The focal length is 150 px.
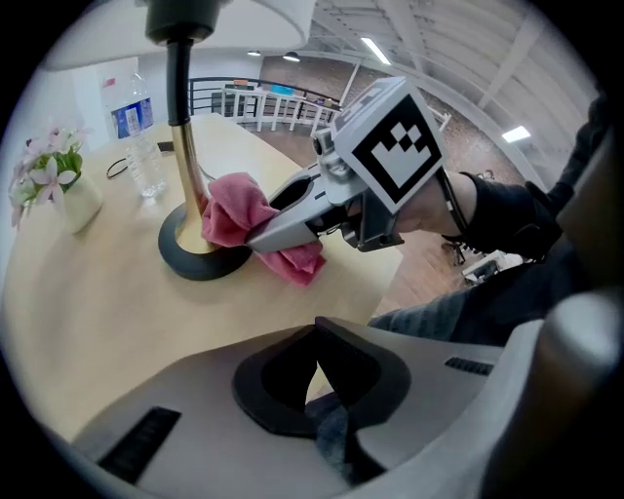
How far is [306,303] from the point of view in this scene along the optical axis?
0.170 metres

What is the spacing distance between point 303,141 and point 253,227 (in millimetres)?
3165

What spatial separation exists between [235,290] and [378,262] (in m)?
0.223

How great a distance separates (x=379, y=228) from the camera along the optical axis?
131 mm

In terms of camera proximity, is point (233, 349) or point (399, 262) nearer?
point (233, 349)

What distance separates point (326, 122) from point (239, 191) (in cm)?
472.4

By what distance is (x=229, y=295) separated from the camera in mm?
147

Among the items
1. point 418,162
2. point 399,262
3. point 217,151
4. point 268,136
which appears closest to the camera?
point 418,162

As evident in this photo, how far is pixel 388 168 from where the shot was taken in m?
0.097

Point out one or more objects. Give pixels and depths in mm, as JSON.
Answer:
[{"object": "marker cube", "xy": [389, 146], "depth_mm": 88}]

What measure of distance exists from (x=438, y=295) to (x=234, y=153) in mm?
2109

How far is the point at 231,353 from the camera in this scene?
4.8 cm

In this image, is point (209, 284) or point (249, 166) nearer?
point (209, 284)

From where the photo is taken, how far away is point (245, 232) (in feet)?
0.459

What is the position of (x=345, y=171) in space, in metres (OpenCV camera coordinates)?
(0.027, -0.063, 0.111)

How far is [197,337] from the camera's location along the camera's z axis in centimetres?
11.2

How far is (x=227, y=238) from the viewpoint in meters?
0.133

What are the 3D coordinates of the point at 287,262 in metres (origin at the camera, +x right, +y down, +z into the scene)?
(-0.028, 0.016, 0.155)
